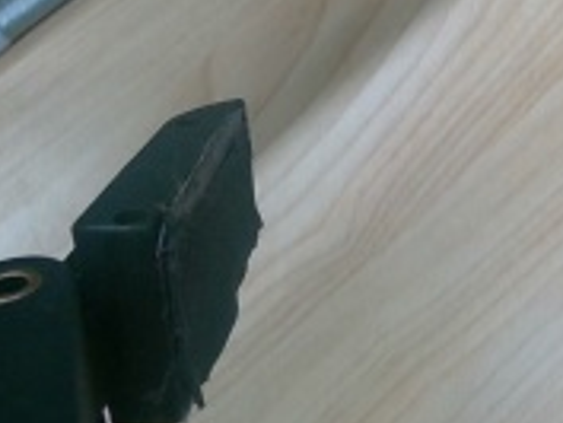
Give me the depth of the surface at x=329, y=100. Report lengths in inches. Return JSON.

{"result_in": 8.7}

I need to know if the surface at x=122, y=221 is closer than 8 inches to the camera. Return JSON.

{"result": true}

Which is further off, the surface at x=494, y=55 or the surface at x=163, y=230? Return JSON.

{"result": "surface at x=494, y=55"}

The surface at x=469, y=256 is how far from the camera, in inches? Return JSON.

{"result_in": 8.1}

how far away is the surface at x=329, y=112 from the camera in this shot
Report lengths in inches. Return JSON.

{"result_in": 8.7}

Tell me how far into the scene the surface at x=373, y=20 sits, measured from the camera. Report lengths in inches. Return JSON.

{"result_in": 8.9}

